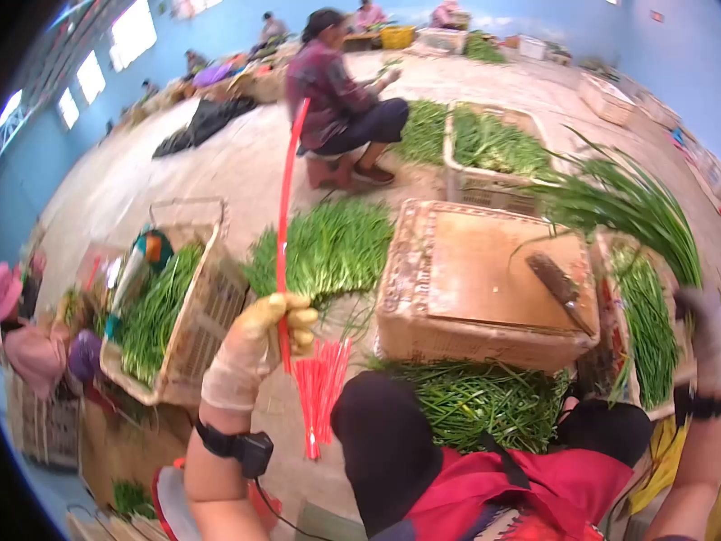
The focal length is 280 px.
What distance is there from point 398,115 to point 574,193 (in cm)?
97.5

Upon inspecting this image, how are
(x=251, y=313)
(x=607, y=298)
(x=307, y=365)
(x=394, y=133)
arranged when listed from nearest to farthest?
1. (x=251, y=313)
2. (x=607, y=298)
3. (x=307, y=365)
4. (x=394, y=133)

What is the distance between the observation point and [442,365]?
0.769 meters

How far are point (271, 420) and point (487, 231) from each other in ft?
3.124

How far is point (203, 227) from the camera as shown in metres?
0.945

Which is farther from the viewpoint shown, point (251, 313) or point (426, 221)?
point (426, 221)

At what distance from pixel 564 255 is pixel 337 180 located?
43.48 inches

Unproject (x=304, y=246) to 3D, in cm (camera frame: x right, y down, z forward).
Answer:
(-24.4, -10.4, 117.6)

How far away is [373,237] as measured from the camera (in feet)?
3.808

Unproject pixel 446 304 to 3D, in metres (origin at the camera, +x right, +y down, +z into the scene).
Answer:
(0.193, 0.077, 0.602)

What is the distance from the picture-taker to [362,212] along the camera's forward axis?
1.287 meters

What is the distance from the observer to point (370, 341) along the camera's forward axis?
95.6 centimetres

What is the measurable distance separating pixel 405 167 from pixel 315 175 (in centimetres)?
49.4

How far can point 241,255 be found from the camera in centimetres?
126.1

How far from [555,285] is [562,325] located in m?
0.106

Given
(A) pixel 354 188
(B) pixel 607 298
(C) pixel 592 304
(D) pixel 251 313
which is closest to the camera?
(D) pixel 251 313

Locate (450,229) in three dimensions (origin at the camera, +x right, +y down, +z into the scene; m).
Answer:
(0.241, -0.112, 0.715)

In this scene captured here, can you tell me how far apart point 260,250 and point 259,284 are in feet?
0.479

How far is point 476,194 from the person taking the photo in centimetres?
95.9

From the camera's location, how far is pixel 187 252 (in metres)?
0.960

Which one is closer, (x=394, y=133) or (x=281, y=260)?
(x=281, y=260)

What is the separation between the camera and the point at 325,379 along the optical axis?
2.979 feet

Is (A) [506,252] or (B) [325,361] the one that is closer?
(A) [506,252]
